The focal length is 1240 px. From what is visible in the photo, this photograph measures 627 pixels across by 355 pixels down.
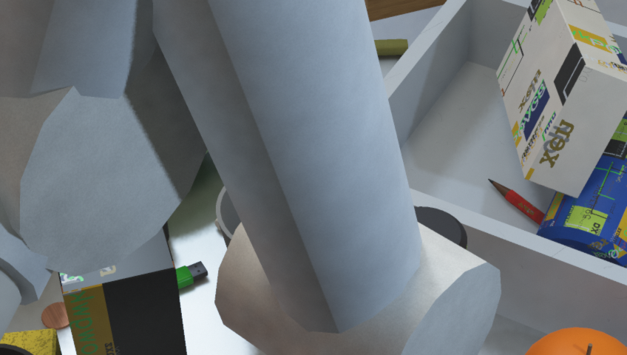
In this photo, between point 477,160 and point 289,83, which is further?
point 477,160

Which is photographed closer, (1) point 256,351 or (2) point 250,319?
(2) point 250,319

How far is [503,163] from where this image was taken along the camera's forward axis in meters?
0.974

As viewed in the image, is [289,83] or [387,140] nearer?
[289,83]

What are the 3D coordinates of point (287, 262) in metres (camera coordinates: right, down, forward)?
(-0.011, 0.036, 0.525)

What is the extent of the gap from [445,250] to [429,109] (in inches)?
17.53

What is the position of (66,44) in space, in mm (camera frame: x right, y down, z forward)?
(-80, -43, 400)

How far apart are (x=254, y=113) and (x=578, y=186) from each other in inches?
17.54

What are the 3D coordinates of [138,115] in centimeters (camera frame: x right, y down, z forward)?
(-6.4, -2.3, 45.4)

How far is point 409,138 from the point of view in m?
0.997

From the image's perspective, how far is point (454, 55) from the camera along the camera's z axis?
1.031m

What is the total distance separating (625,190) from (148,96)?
46.3cm

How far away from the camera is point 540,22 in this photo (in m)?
0.920

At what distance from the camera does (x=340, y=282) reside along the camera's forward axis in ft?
1.756

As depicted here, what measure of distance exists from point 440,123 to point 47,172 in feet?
2.015

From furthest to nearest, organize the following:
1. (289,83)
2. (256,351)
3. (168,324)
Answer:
(256,351)
(168,324)
(289,83)

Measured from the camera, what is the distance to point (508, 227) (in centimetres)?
82.5

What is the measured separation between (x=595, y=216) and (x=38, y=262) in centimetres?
47.2

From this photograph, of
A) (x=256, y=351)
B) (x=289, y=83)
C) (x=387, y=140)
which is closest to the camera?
(x=289, y=83)

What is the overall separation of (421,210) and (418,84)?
239 millimetres

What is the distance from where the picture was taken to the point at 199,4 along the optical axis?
1.268 feet

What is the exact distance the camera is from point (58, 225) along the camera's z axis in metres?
0.447

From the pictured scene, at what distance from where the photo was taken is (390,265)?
542 mm
